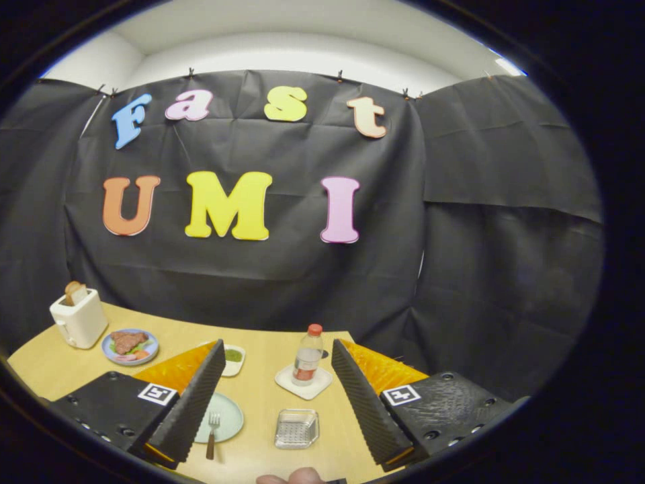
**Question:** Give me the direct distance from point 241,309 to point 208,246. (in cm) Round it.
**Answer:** 32 centimetres.

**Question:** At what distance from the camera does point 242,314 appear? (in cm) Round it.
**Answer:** 80 centimetres.

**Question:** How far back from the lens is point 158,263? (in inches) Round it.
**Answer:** 27 inches.

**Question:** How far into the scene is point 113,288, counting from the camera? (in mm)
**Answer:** 601 millimetres.

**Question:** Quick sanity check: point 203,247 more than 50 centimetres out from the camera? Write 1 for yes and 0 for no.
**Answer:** 1

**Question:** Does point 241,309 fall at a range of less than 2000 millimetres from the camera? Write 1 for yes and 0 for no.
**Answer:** 1

